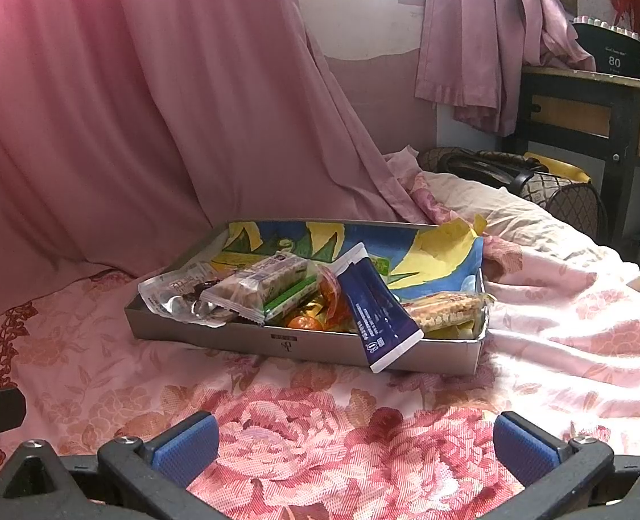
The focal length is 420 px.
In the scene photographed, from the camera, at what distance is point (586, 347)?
0.35 meters

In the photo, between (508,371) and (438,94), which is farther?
(438,94)

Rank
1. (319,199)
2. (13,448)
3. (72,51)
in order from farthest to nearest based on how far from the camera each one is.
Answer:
1. (319,199)
2. (72,51)
3. (13,448)

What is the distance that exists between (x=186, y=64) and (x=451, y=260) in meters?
0.48

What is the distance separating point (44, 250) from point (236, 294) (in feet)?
1.36

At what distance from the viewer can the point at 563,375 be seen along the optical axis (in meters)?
0.33

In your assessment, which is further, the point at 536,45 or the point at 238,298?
the point at 536,45

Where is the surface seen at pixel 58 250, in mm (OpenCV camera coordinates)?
(-407, -27, 572)

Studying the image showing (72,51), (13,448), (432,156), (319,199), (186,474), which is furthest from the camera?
(432,156)

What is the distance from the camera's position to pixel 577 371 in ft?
1.09

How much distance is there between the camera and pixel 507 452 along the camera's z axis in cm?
11.1

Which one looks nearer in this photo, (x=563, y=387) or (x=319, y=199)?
(x=563, y=387)

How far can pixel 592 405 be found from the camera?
0.29 meters

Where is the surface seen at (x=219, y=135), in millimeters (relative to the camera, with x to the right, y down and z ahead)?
(-162, -200, 649)

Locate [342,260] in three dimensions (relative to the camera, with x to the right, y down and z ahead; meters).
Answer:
(0.023, 0.001, 0.437)

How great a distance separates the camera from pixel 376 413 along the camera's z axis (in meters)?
0.31

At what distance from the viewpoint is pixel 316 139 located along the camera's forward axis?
0.66 meters

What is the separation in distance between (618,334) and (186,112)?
2.059ft

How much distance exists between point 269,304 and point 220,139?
1.242 ft

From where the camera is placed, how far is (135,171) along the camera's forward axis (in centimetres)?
60.2

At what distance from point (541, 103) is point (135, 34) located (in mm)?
841

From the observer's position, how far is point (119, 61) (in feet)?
1.79

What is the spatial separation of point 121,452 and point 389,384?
28.7 centimetres
